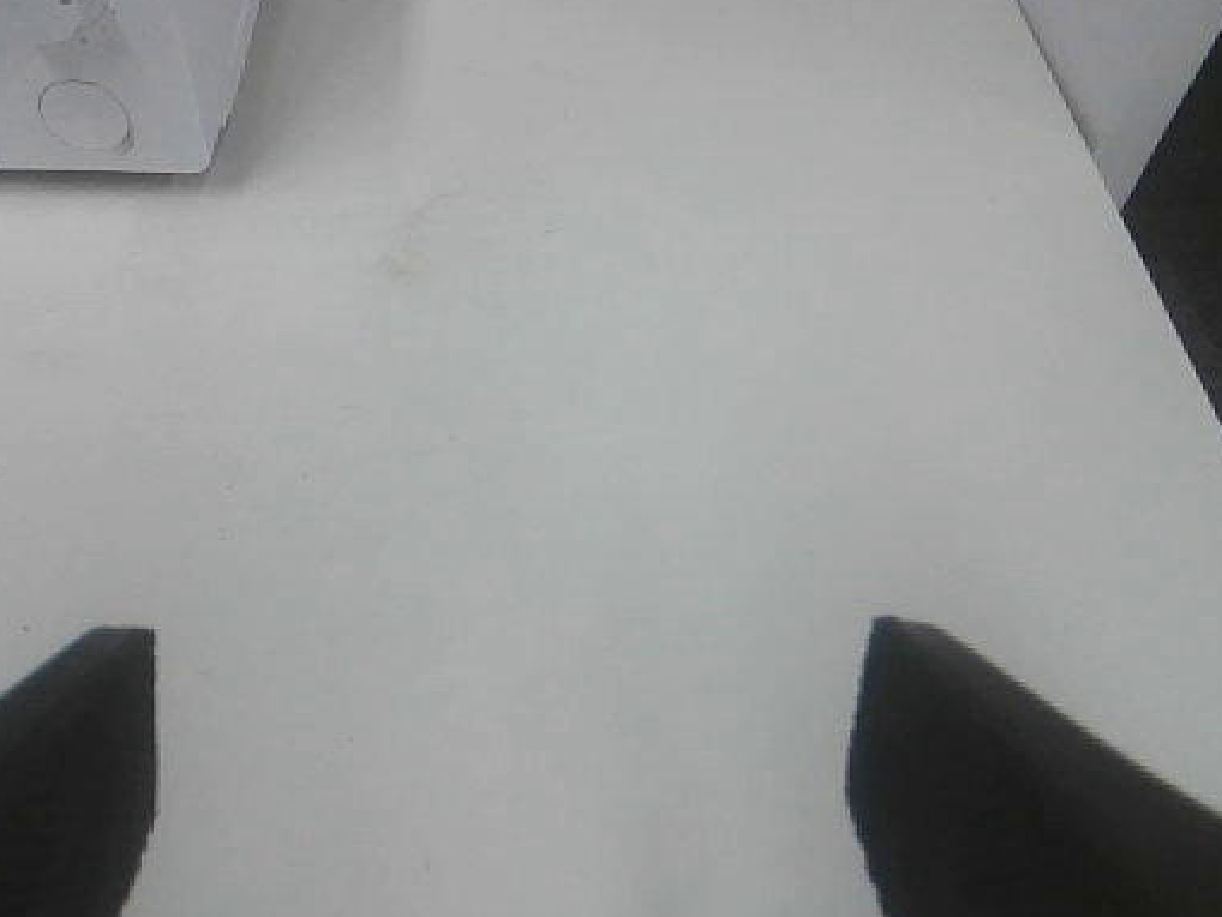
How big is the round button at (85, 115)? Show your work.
Actual size ≈ 3.5 cm
Edge pixels: (40, 112), (129, 119)
Size in pixels = √((129 - 40)² + (119 - 112)²) = 89 px
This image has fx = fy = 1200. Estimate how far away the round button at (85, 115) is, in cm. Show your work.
Distance from the camera = focal length · actual size / size in pixels = 1200 · 3.5 / 89 = 47.2 cm
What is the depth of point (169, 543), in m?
0.413
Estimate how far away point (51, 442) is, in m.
0.441
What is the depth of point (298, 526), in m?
0.417
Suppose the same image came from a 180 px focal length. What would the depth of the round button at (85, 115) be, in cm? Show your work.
Distance from the camera = focal length · actual size / size in pixels = 180 · 3.5 / 89 = 7.1 cm
